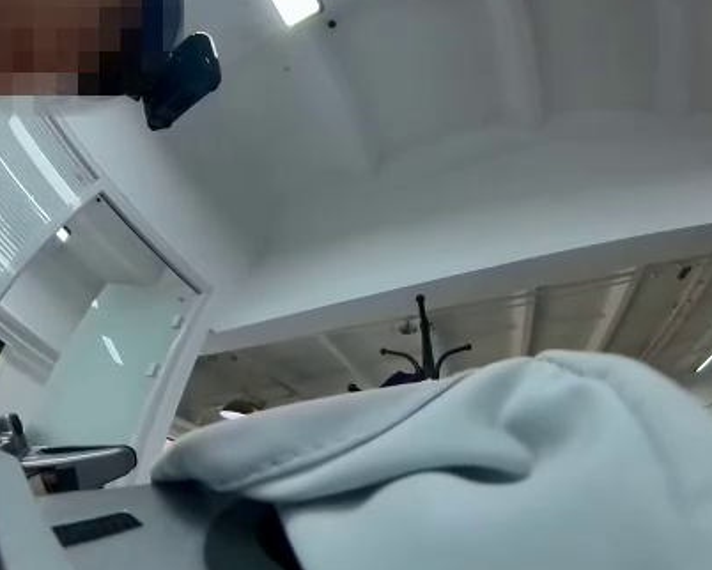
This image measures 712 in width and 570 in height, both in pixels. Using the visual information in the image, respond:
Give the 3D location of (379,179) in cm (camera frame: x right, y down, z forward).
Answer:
(19.0, -88.4, 217.7)

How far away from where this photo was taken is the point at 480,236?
4.181 ft

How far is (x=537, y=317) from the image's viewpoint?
3376 mm

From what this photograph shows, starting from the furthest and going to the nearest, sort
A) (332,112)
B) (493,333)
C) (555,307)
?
(493,333) → (555,307) → (332,112)

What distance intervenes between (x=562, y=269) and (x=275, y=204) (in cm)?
246.4

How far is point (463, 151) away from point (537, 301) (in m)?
2.382

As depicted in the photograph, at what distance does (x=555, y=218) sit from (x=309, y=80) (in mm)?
1957

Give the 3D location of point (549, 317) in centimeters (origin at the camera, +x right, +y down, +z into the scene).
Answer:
(283.3, 44.3, 333.3)

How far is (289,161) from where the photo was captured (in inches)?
90.94

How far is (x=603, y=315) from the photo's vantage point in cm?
312.0

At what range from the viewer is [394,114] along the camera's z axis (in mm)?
2038

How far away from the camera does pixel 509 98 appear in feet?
5.823

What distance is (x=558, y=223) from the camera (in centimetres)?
109.6

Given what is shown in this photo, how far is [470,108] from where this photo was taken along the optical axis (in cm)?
190.8

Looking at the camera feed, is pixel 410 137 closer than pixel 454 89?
No

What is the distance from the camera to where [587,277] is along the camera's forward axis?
102.0 cm

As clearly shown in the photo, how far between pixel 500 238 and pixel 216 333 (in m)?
1.786

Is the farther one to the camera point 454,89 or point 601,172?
point 454,89

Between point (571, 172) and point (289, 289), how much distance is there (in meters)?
1.920

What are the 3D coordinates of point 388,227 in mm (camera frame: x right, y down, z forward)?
(205, -369, 1689)

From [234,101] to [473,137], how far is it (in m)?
2.009

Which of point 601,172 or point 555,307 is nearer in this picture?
point 601,172

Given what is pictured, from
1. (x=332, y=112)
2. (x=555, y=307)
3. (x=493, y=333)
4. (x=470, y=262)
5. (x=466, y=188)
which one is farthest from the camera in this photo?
(x=493, y=333)
